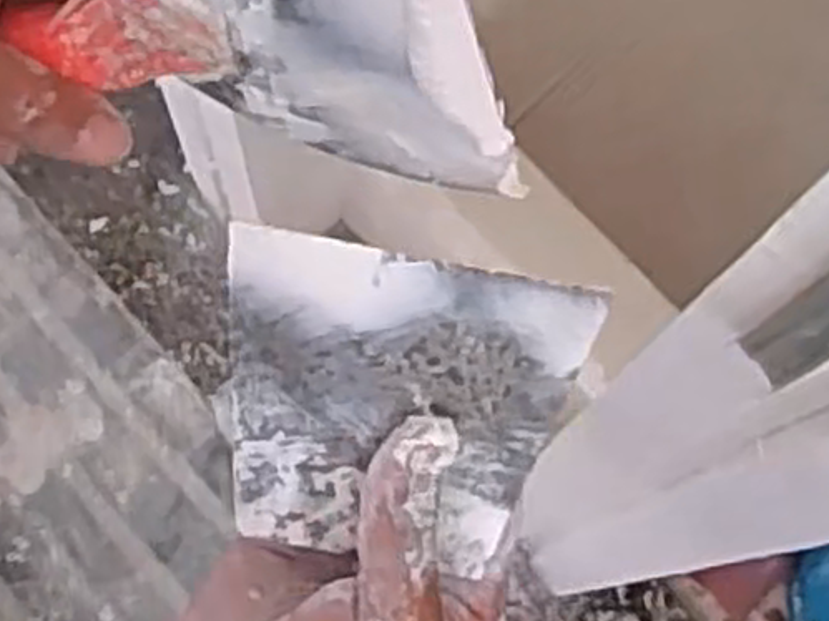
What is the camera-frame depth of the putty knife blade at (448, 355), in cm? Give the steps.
Opposite edges: (228, 245), (606, 319)
Actual size across the view ≈ 11.1 cm
Size in pixels = √((606 - 228)² + (319 - 245)²) = 385 px
Focal length ≈ 1260 px
Depth = focal length · actual size / size in pixels = 1260 · 11.1 / 385 = 36.3 cm
